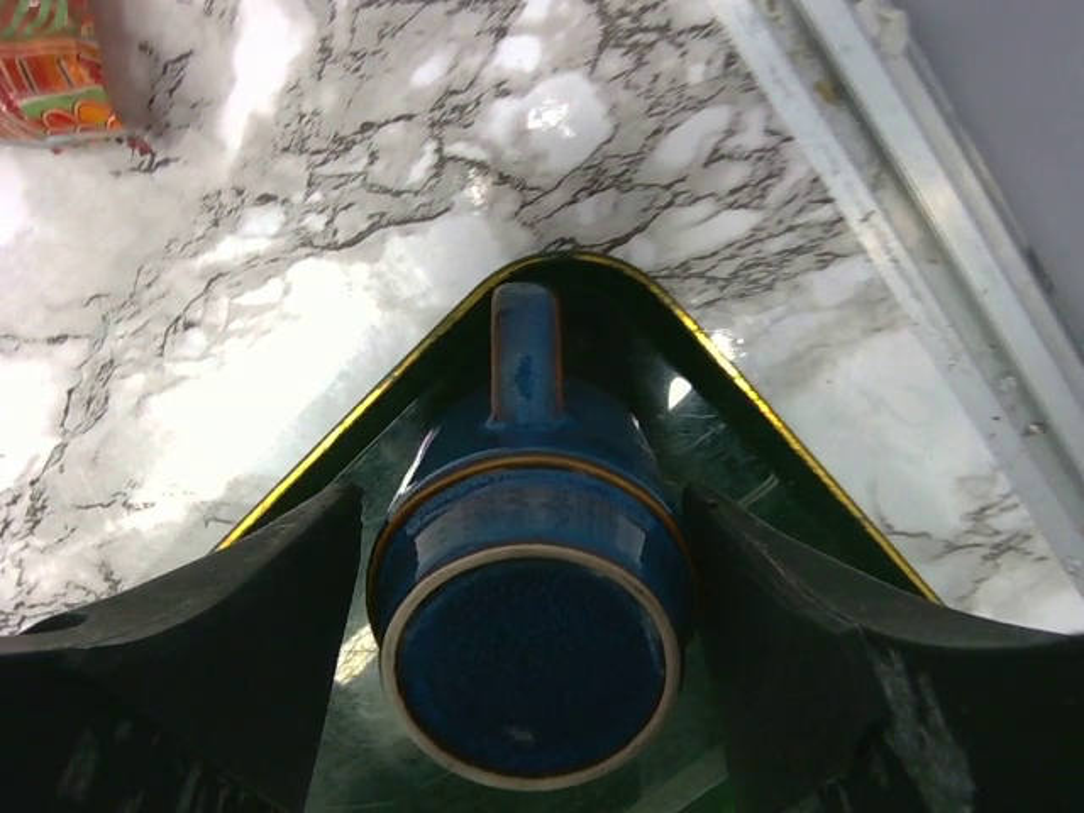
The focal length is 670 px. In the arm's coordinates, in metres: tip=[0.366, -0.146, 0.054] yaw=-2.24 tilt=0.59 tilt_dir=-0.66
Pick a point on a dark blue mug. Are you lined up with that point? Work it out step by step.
Dark blue mug: pixel (532, 600)
Spot straight below the gripper: (519, 498)
Offset right in the image ≈ 0.004 m
Offset up in the image ≈ 0.002 m
Image right, in the arm's axes = (cos(yaw), sin(yaw)) = (cos(-2.24), sin(-2.24)) = (-0.620, -0.784)
Image up, in the arm's axes = (-sin(yaw), cos(yaw)) = (0.784, -0.620)
Move = offset right · image right + offset up · image up = 0.004 · (-0.620, -0.784) + 0.002 · (0.784, -0.620) = (-0.001, -0.004) m
New position = tip + move = (0.366, -0.146) + (-0.001, -0.004) = (0.365, -0.150) m
Length of the move = √((-0.001)² + (-0.004)²) = 0.004 m
Lined up (within 0.02 m)? 0.004 < 0.02, so yes
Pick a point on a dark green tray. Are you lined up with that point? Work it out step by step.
Dark green tray: pixel (634, 342)
Spot straight below the gripper: (519, 498)
Offset right in the image ≈ 0.030 m
Offset up in the image ≈ 0.029 m
Image right, in the arm's axes = (cos(yaw), sin(yaw)) = (cos(-2.24), sin(-2.24)) = (-0.620, -0.784)
Image up, in the arm's axes = (-sin(yaw), cos(yaw)) = (0.784, -0.620)
Move = offset right · image right + offset up · image up = 0.030 · (-0.620, -0.784) + 0.029 · (0.784, -0.620) = (0.004, -0.041) m
New position = tip + move = (0.366, -0.146) + (0.004, -0.041) = (0.370, -0.187) m
Length of the move = √(0.004² + (-0.041)²) = 0.041 m
Lined up (within 0.02 m)? 0.041 ≥ 0.02, so no
